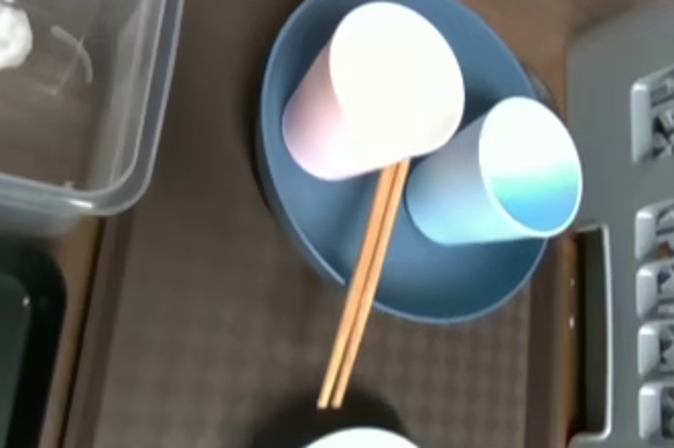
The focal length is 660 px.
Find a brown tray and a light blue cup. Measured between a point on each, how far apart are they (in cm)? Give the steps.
Brown tray: at (214, 307), depth ≈ 34.5 cm
Light blue cup: at (461, 185), depth ≈ 36.2 cm
Difference in the image plane ≈ 14.8 cm
Depth difference = 36.2 − 34.5 = 1.7 cm
Distance = √(difference in the image plane² + depth difference²) = √(14.8² + 1.7²) = 14.9 cm
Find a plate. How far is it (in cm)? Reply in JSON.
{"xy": [447, 284], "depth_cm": 40.3}
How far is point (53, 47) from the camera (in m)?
0.32
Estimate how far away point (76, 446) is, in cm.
30.1
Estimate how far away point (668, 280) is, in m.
0.43
